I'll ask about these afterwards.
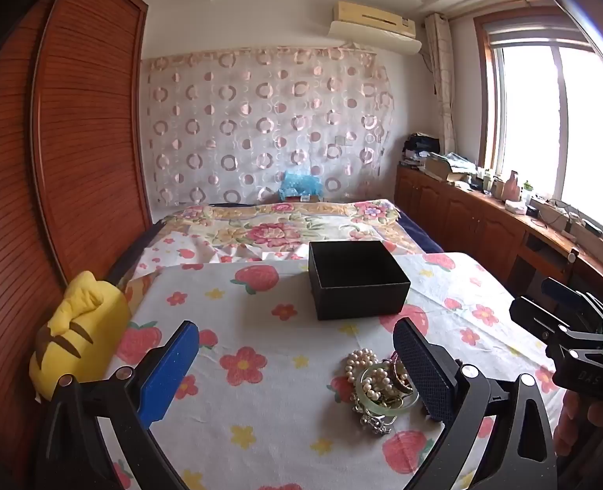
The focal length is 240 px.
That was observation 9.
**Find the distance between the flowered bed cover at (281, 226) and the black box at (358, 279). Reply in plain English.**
The estimated distance from the black box at (358, 279) to the flowered bed cover at (281, 226) is 94.2cm.

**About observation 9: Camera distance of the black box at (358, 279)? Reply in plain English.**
The black box at (358, 279) is at a depth of 39.8cm.

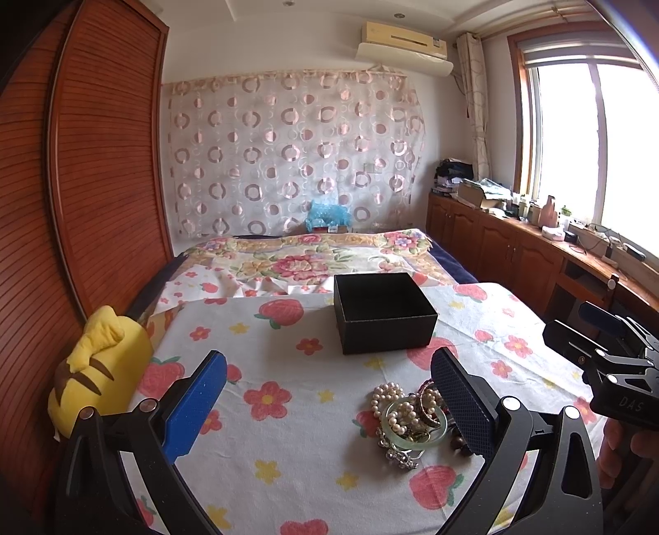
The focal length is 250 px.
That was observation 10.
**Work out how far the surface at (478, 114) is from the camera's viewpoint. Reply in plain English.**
The range from the camera to the surface at (478, 114) is 155.7cm.

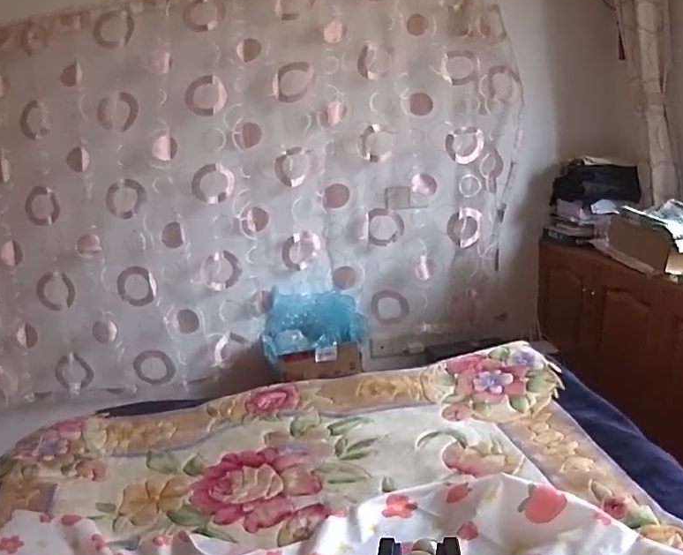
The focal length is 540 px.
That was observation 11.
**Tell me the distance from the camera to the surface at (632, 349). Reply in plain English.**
The range from the camera to the surface at (632, 349) is 168.2cm.

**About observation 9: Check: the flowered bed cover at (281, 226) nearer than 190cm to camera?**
Yes.

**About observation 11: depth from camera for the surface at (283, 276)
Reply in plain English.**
The distance from the camera to the surface at (283, 276) is 206.4cm.

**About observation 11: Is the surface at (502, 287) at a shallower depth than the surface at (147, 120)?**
No.

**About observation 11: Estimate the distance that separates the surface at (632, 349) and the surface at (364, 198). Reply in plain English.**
From the surface at (632, 349) to the surface at (364, 198) it is 111.7cm.

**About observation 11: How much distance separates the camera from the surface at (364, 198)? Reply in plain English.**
The image puts the surface at (364, 198) at a depth of 205.1cm.

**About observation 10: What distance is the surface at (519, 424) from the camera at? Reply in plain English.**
The depth of the surface at (519, 424) is 4.9cm.

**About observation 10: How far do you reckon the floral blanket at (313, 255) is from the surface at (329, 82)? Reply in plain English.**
As the crow flies, the floral blanket at (313, 255) to the surface at (329, 82) is 155.7cm.

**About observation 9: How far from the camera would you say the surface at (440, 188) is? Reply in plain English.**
The surface at (440, 188) is at a depth of 162.9cm.

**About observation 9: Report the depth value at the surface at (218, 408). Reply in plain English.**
From the lens, the surface at (218, 408) is about 19.5cm away.

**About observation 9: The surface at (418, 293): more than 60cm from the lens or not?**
No.

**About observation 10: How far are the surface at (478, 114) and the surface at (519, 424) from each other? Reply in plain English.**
As the crow flies, the surface at (478, 114) to the surface at (519, 424) is 244.1cm.

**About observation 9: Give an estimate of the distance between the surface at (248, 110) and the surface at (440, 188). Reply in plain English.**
Measured point to point, the surface at (248, 110) and the surface at (440, 188) are 170.5cm apart.

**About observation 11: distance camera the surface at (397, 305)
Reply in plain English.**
The camera sees the surface at (397, 305) at a depth of 213.4cm.

